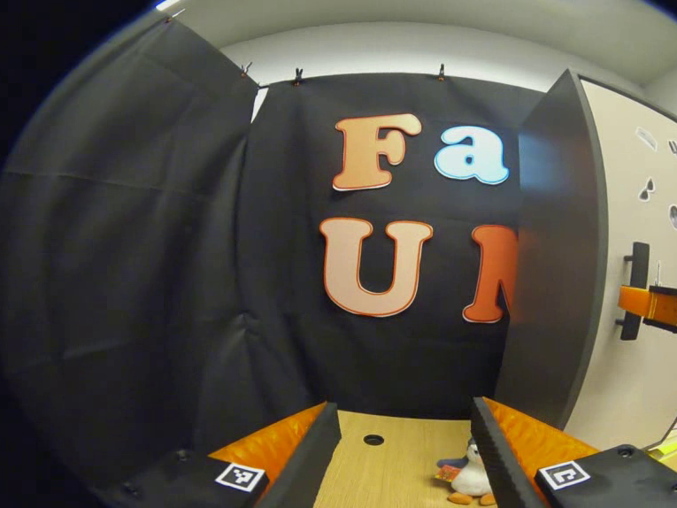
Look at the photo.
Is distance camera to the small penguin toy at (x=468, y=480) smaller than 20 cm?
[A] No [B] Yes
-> [A]
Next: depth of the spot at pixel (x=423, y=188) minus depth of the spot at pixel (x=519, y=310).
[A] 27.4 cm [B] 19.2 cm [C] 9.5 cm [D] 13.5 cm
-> [A]
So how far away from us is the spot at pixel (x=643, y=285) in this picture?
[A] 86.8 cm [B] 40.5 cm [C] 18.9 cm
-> [C]
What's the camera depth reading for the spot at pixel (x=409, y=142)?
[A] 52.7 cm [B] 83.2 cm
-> [B]
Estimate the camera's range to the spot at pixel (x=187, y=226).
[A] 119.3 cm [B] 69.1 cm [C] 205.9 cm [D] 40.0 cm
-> [B]
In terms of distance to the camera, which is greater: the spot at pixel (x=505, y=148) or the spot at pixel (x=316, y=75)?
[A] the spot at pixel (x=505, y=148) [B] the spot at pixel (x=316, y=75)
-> [B]
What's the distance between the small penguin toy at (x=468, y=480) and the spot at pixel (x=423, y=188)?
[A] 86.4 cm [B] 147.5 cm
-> [A]
